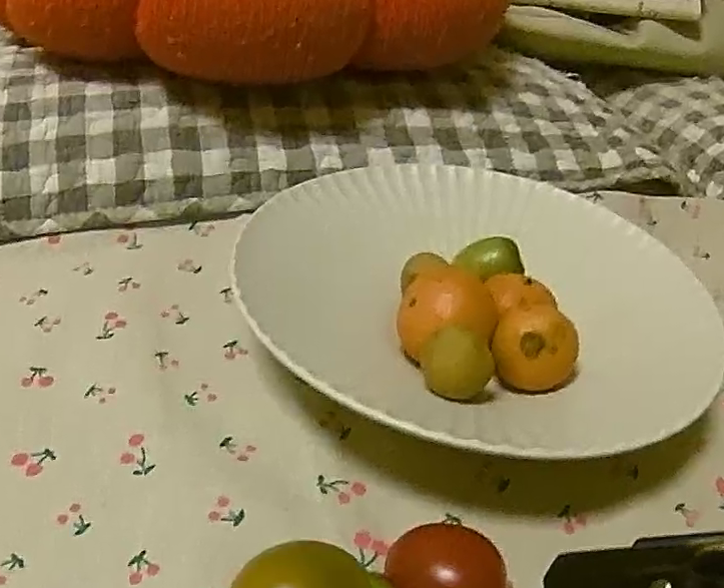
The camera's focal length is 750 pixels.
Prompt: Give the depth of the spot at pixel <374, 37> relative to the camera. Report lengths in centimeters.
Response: 41.2 cm

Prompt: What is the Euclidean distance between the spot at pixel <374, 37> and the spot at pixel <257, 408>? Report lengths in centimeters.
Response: 23.6 cm

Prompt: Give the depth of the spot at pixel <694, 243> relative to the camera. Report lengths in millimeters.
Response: 432 mm

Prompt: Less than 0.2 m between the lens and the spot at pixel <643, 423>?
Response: no

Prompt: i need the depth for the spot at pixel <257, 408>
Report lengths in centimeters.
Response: 28.3 cm

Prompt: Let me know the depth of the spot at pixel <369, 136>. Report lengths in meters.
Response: 0.427 m

